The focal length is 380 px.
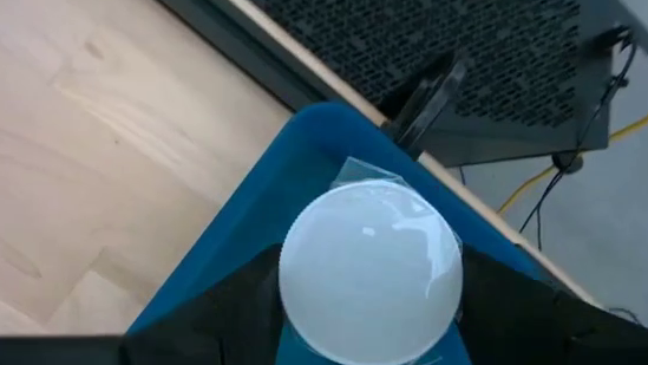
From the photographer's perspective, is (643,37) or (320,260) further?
(643,37)

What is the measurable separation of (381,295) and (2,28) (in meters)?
0.210

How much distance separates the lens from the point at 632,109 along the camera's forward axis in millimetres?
1231

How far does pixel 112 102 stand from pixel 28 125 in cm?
3.9

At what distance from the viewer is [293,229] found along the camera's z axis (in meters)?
0.093

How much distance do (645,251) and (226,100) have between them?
150.8 centimetres

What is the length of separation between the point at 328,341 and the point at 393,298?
0.019m

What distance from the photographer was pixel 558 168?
2.492ft

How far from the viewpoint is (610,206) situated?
118.6 centimetres

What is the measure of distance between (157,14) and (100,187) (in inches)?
3.54

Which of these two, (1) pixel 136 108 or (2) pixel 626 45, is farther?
(2) pixel 626 45

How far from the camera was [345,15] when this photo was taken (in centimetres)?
49.3

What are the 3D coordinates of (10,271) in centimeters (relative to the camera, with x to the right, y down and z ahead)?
(-14.7, 4.2, 17.7)

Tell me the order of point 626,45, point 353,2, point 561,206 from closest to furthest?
point 353,2 < point 626,45 < point 561,206

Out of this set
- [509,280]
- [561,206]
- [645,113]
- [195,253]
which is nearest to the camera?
[509,280]

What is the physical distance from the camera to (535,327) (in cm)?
6.4

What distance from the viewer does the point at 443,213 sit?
0.504 ft

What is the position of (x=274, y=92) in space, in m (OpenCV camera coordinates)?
(-0.024, -0.044, 0.189)

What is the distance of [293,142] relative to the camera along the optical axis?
5.61 inches

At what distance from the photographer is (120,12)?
18.9cm

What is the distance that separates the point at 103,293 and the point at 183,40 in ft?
0.430

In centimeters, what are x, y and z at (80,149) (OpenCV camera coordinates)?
(-11.7, -1.6, 18.4)

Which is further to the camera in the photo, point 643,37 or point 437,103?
point 643,37
